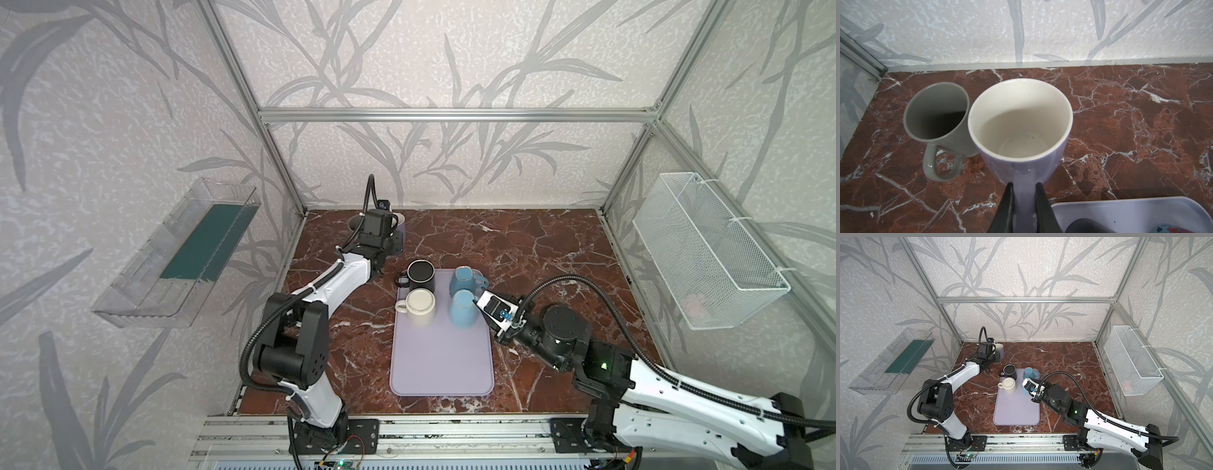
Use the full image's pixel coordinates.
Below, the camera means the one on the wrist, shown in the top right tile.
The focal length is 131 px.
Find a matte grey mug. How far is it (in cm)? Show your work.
Position in the image: (936, 112)
Endpoints: (925, 87), (961, 167)
Apparent size = sqrt((961 - 925)^2 + (167 - 87)^2) = 88 px
Actual size: about 12.6 cm
Depth = focal length * actual size / apparent size = 131 * 12.6 / 88 = 18.8 cm
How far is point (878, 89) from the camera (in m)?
0.316
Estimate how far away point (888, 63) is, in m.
0.361
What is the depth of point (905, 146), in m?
0.262
